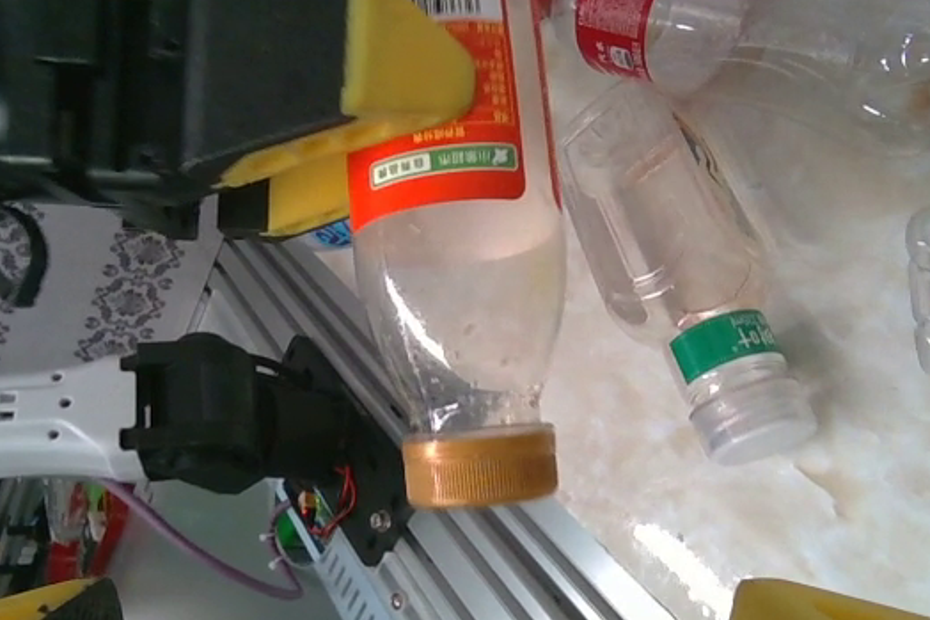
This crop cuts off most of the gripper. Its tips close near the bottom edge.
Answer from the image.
* **jaw tip to the bottle seen at (453, 201) distance:** 10.6 centimeters.
